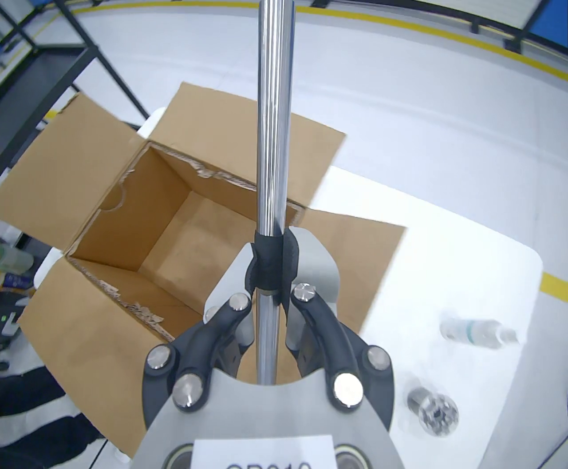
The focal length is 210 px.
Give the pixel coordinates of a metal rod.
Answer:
(275, 111)

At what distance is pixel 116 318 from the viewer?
27.0 cm

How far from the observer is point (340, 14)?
157.3 cm

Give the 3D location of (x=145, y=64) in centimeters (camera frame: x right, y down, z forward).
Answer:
(-108.7, -141.1, 165.6)

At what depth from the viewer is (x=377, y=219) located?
1.389 feet

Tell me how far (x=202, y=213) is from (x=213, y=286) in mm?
163

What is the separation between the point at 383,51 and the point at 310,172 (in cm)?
179.3

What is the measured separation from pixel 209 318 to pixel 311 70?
180.8 cm

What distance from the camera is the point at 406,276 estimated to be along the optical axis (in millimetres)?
388

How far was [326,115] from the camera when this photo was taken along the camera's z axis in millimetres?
1302

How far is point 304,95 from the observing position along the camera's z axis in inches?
54.08

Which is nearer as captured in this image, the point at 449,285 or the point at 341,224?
the point at 341,224

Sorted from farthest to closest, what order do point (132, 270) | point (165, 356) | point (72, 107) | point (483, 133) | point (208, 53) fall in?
point (208, 53)
point (483, 133)
point (132, 270)
point (72, 107)
point (165, 356)

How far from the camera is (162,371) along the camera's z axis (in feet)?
0.217

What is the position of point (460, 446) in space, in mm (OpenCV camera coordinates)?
(291, 332, 303)

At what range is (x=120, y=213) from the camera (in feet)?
1.216

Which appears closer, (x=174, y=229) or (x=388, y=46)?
(x=174, y=229)

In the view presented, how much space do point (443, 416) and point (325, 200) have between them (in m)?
0.388
